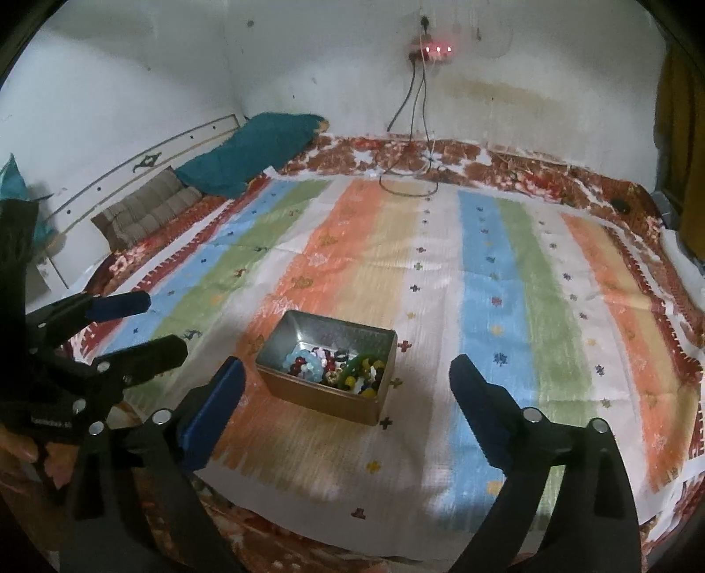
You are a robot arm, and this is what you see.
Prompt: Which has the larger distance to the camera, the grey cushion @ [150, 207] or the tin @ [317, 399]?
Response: The grey cushion.

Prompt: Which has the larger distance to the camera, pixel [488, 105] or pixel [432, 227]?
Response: Pixel [488, 105].

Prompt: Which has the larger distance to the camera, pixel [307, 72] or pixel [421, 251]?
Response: Pixel [307, 72].

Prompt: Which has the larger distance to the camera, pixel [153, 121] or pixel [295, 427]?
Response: Pixel [153, 121].

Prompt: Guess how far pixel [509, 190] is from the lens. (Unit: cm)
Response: About 73 cm.

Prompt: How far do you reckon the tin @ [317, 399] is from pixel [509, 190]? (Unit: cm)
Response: About 83 cm.

